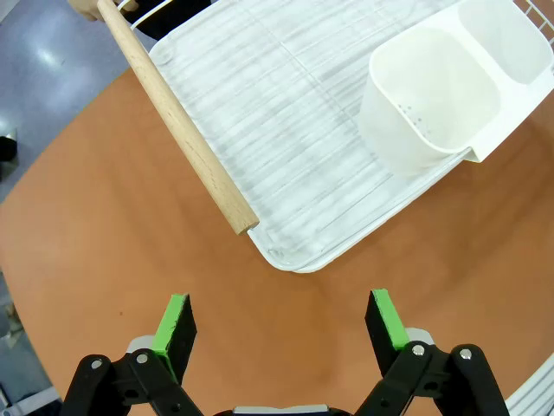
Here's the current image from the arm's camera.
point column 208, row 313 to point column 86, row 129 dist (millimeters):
274
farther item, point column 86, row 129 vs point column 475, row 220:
point column 86, row 129
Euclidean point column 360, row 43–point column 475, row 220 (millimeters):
221
